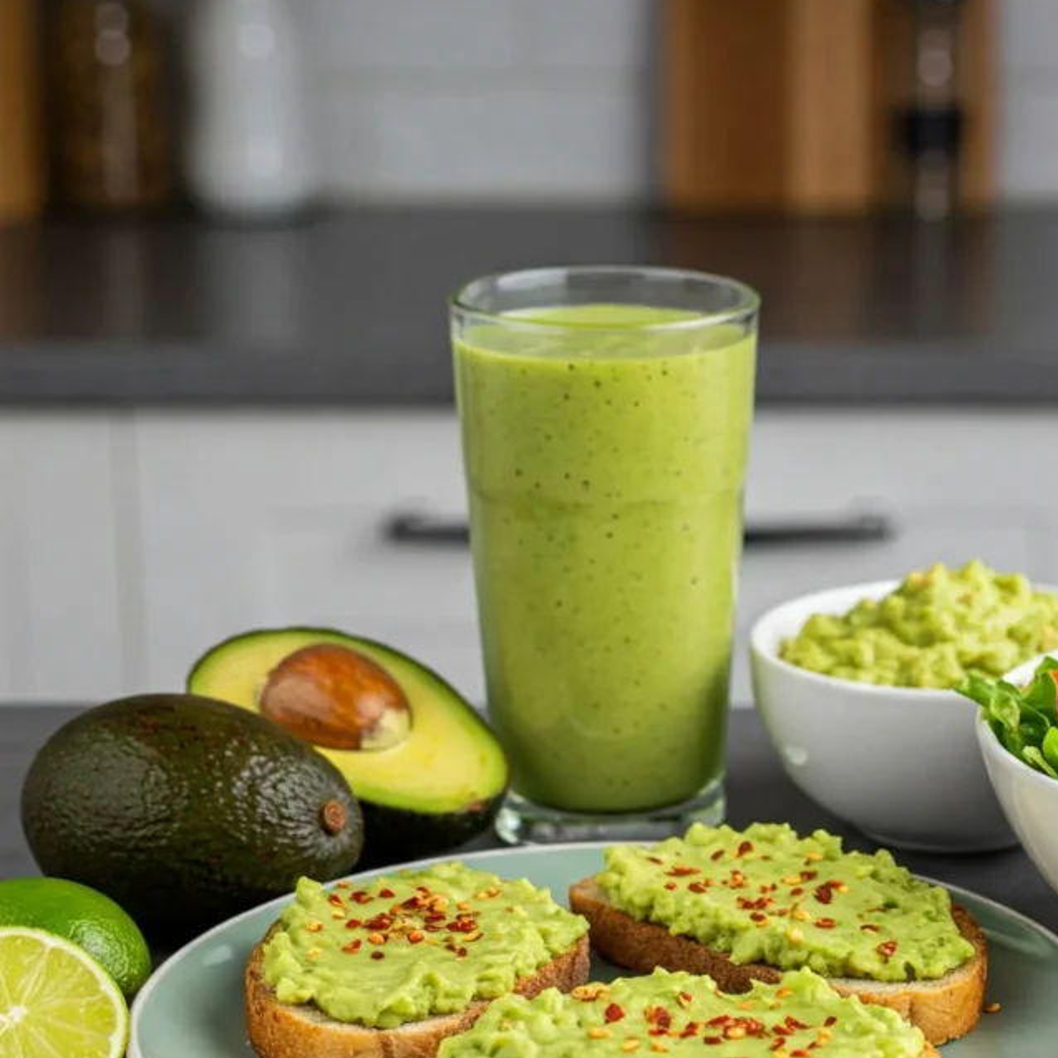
(1) How long do you think the tall drinking glass at (606,538) is? Round it.
Solution: around 16 centimeters
(2) What depth does the camera see the tall drinking glass at (606,538) at? Round it.
Solution: around 105 centimeters
(3) I'm curious how wide the tall drinking glass at (606,538) is. Round it.
Solution: around 7 centimeters
